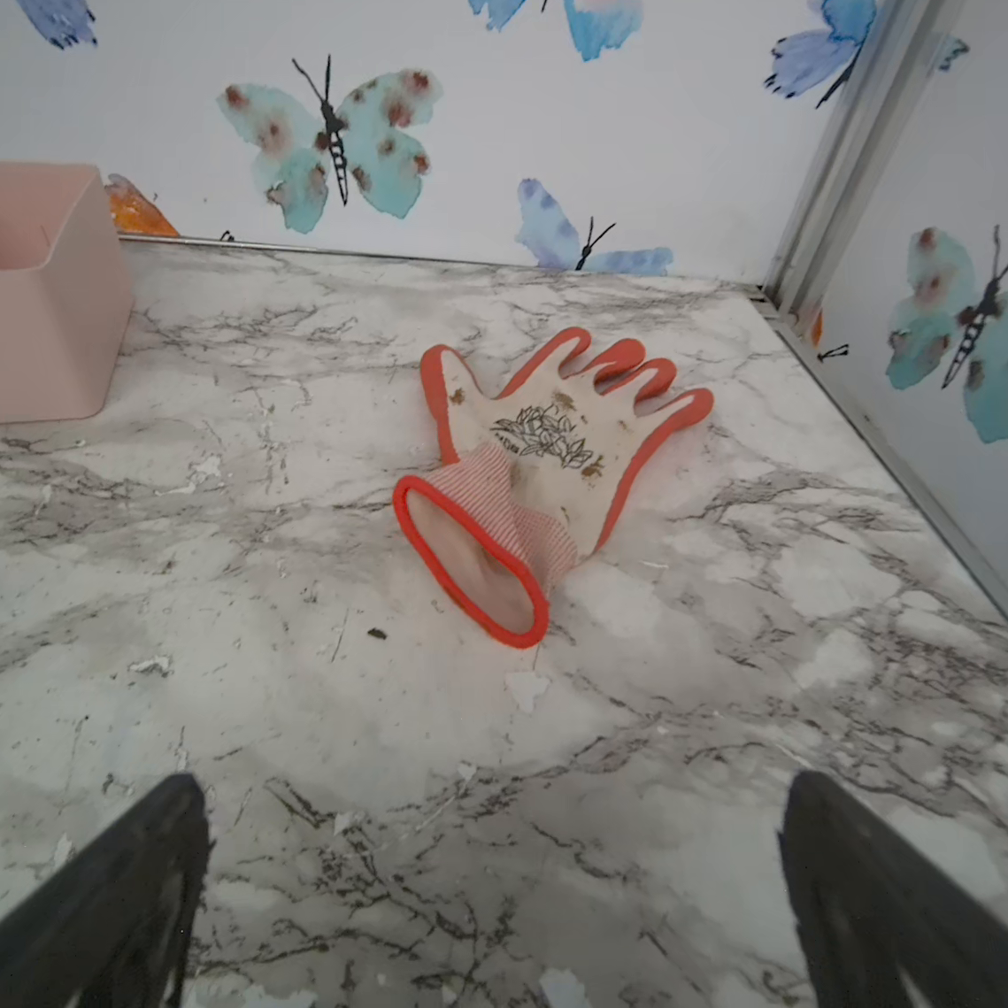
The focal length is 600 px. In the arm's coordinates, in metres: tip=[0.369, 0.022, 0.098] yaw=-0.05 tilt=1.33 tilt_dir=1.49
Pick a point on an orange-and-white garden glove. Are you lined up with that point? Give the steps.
Orange-and-white garden glove: at (544, 442)
Where the gripper would land, going straight down: (442, 965)
Offset right in the image ≈ 0.035 m
Offset up in the image ≈ 0.178 m
Image right, in the arm's axes = (cos(yaw), sin(yaw)) = (cos(-0.05), sin(-0.05)) = (0.999, -0.050)
Image up, in the arm's axes = (-sin(yaw), cos(yaw)) = (0.050, 0.999)
Move = offset right * image right + offset up * image up = 0.035 * (0.999, -0.050) + 0.178 * (0.050, 0.999) = (0.044, 0.176) m
New position = tip + move = (0.369, 0.022) + (0.044, 0.176) = (0.413, 0.198) m
Distance to move = sqrt(0.044^2 + 0.176^2) = 0.181 m
Lined up (within 0.02 m)? 0.181 >= 0.02, so no
